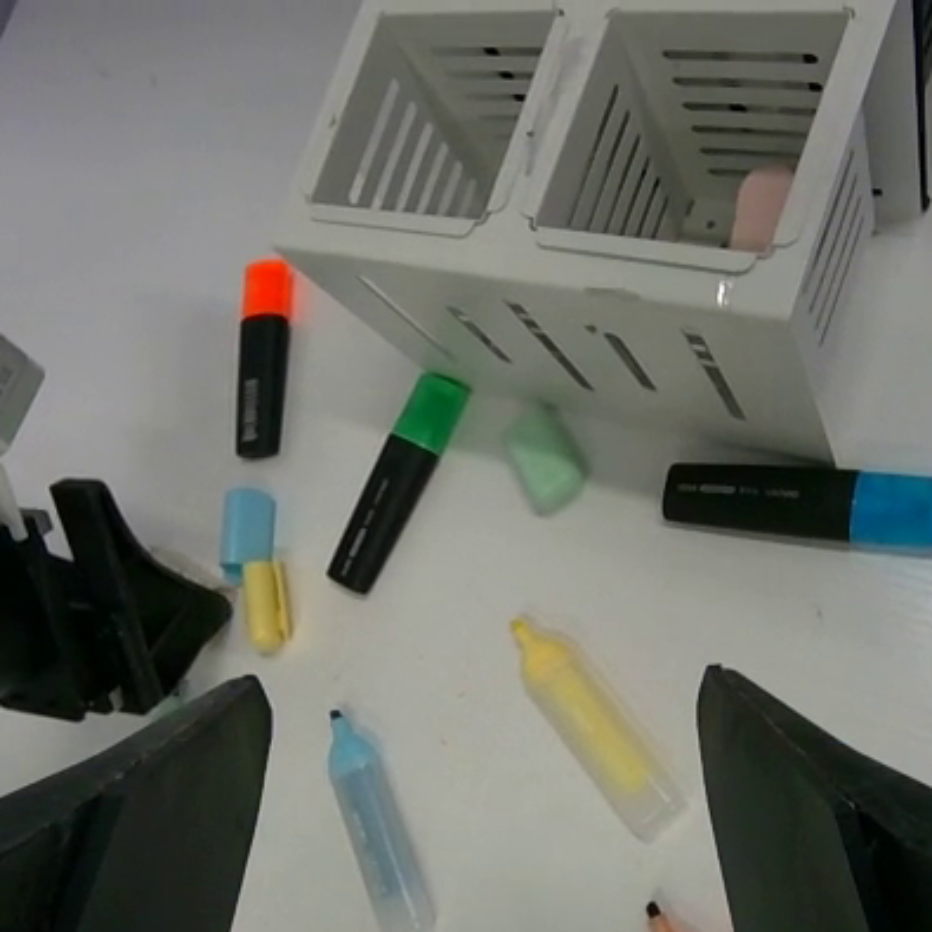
The gap between the jaw tips and the green cap at 428,418 is about 11.4 inches.
In the photo, the blue-capped black marker is found to the right of the gripper.
The side offset from the fingertips to the yellow highlighter at 574,701 works out to 1.2 inches to the right.
